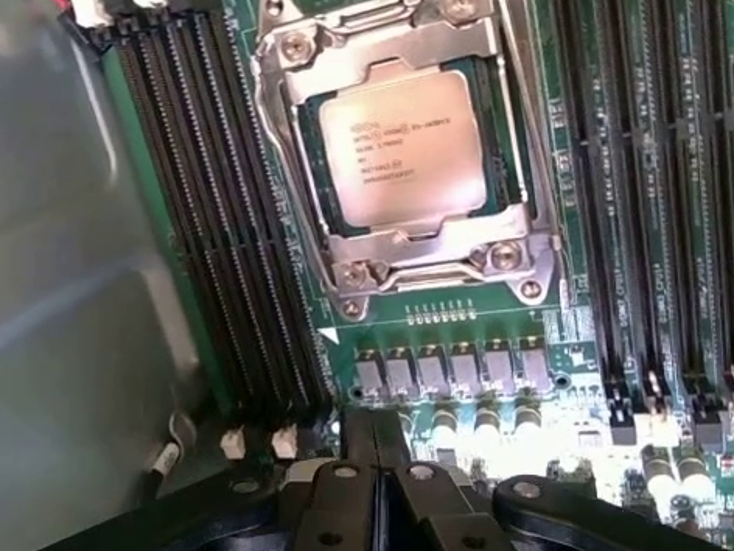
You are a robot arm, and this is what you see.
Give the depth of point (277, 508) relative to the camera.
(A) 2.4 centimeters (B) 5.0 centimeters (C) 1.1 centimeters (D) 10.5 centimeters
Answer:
D
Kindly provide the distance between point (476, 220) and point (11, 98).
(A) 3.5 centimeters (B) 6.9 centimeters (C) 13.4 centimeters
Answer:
C
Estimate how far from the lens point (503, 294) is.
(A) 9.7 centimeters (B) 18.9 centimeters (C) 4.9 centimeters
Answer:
B
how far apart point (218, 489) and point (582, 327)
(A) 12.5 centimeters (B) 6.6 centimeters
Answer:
A
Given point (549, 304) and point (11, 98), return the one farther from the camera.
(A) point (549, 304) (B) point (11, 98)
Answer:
A
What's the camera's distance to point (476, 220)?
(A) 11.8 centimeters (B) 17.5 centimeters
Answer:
B
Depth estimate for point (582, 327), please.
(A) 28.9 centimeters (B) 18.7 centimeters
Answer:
B
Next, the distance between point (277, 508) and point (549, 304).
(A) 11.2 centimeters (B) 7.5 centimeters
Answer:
A
